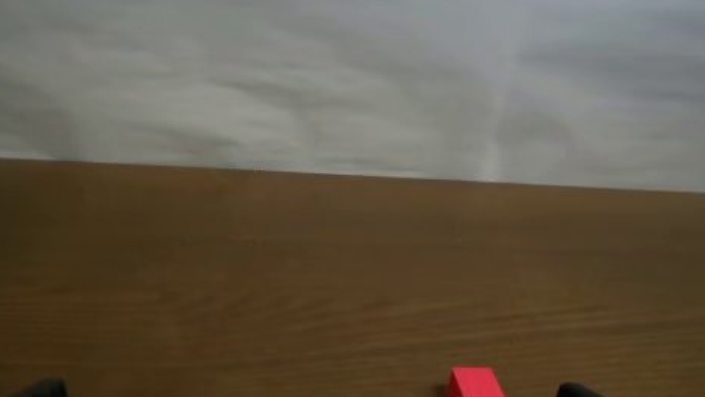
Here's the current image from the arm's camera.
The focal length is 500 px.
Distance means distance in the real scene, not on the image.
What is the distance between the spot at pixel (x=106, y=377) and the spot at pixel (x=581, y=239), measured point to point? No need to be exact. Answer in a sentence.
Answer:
A string stretched from the spot at pixel (x=106, y=377) to the spot at pixel (x=581, y=239) would measure 49 cm.
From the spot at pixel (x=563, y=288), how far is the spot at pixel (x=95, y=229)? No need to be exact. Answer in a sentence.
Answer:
Going straight from the spot at pixel (x=563, y=288) to the spot at pixel (x=95, y=229) covers 45 cm.
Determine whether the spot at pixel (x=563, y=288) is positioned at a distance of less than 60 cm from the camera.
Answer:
Yes
